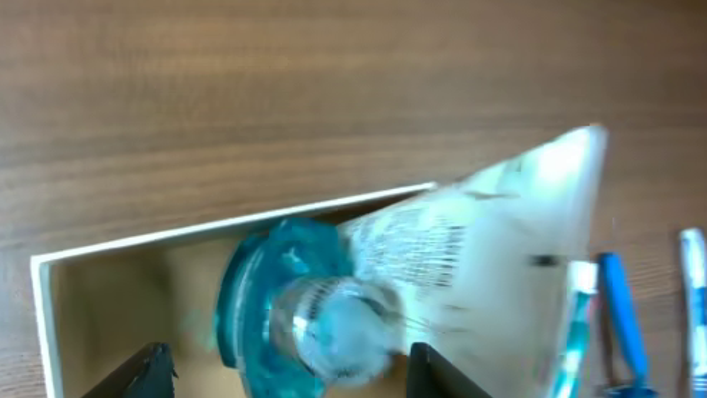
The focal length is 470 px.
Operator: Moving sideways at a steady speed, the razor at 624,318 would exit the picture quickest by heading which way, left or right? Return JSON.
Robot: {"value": "right"}
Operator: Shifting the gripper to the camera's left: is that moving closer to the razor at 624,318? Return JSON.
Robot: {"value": "no"}
